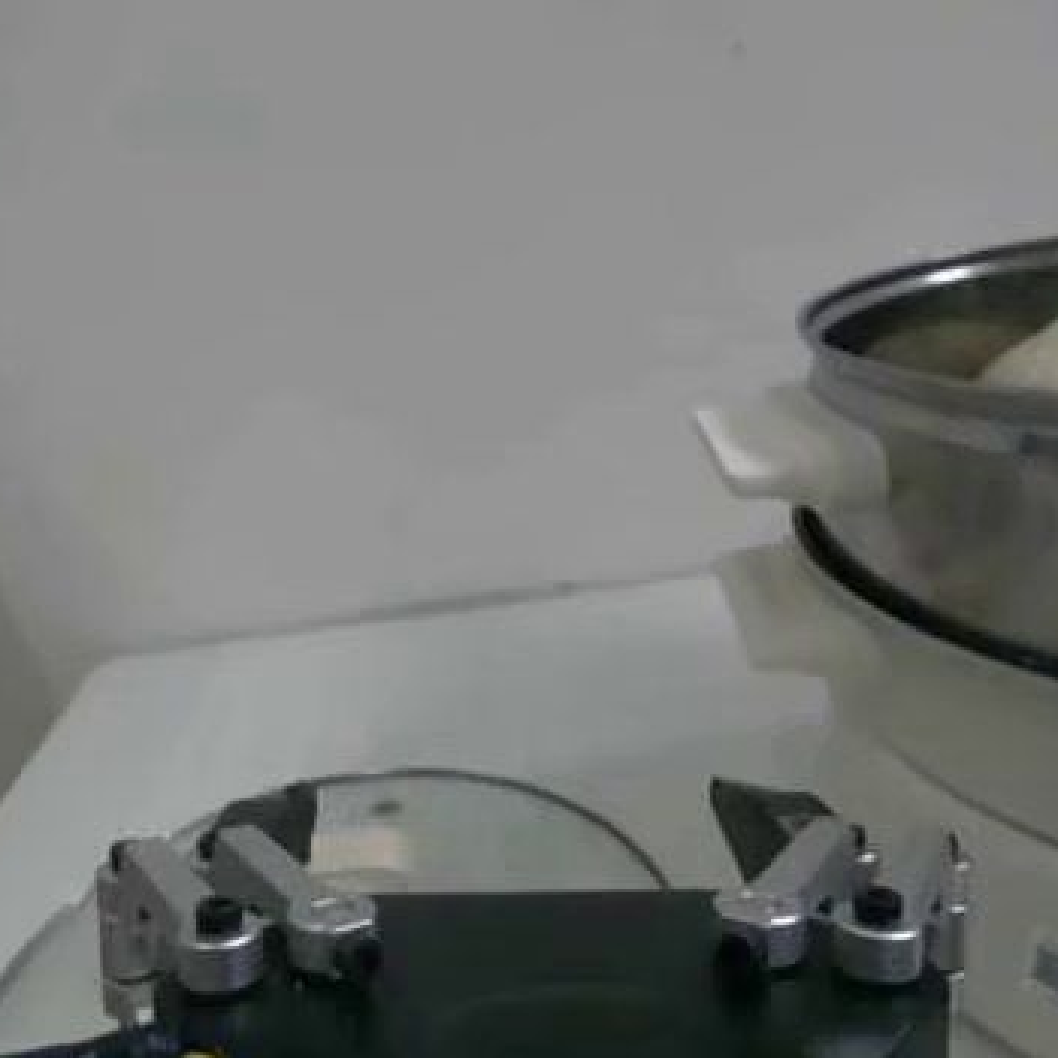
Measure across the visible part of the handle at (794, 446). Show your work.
Actual span ≈ 4.4 cm
Edge pixels: (715, 460), (867, 435)
Span in pixels = √((867 − 715)² + (460 − 435)²) = 154 px
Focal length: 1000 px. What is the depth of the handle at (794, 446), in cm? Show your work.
Distance = focal length × actual span / span in pixels = 1000 × 4.4 / 154 = 28.6 cm
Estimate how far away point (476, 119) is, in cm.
58.2
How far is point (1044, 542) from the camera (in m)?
0.242
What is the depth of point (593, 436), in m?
0.656
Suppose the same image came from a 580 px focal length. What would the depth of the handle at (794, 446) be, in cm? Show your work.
Distance = focal length × actual span / span in pixels = 580 × 4.4 / 154 = 16.6 cm
